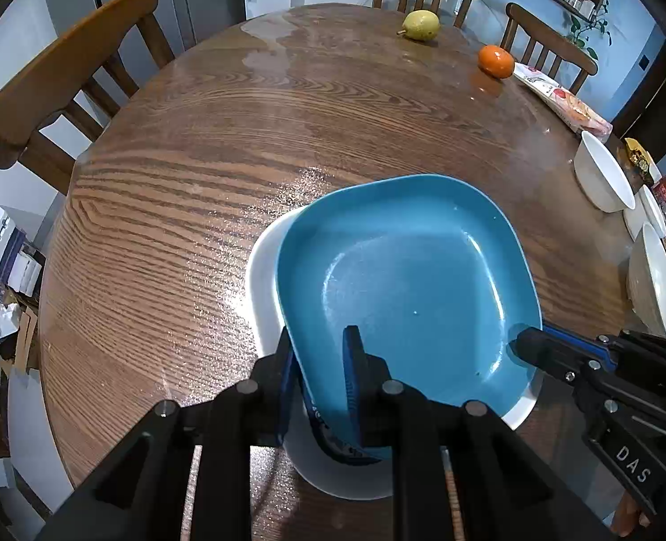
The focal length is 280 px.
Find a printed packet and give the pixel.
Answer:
(565, 101)

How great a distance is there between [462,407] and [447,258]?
0.302ft

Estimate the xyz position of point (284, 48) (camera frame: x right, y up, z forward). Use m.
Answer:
(-0.058, 0.275, 0.254)

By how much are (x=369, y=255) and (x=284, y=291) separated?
0.164ft

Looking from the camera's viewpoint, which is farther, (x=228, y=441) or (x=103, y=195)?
(x=103, y=195)

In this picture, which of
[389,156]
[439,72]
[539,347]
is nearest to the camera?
[539,347]

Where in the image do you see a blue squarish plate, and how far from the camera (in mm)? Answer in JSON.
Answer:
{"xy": [413, 278], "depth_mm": 141}

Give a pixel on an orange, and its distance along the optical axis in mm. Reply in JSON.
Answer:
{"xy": [495, 60], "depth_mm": 258}

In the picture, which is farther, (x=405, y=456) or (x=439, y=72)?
(x=439, y=72)

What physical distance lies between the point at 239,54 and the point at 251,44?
3.4 centimetres

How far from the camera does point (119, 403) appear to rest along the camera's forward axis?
0.112 meters

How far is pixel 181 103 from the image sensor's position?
0.204 meters

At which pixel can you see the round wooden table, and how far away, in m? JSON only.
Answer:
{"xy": [189, 197], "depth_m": 0.165}

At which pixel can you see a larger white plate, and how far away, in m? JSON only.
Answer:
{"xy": [261, 278], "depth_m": 0.118}

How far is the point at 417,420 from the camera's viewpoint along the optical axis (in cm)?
6.4

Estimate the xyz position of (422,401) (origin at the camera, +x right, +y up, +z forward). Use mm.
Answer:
(26, -38, 71)

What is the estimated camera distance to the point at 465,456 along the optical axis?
0.054 meters

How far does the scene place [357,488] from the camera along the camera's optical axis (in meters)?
0.092

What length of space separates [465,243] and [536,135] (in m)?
0.260

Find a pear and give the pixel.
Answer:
(422, 24)

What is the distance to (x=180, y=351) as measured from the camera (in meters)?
0.130

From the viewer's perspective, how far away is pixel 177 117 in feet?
0.641

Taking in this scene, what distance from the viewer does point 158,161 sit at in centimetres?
17.5
